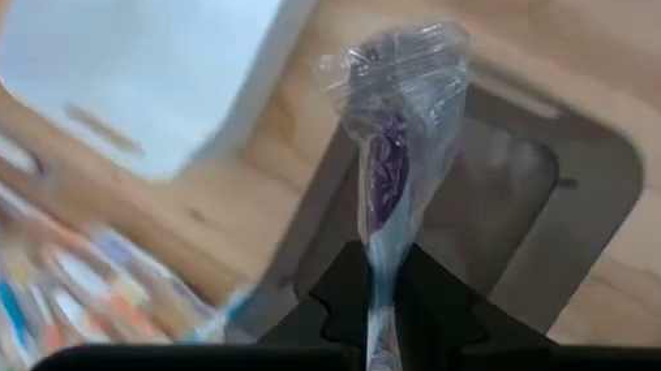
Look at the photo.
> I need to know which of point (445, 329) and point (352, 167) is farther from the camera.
point (352, 167)
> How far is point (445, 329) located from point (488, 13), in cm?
24.0 centimeters
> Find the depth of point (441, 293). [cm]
7.5 centimeters
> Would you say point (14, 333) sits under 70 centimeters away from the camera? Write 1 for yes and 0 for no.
1
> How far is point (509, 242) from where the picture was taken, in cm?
26.2 centimeters
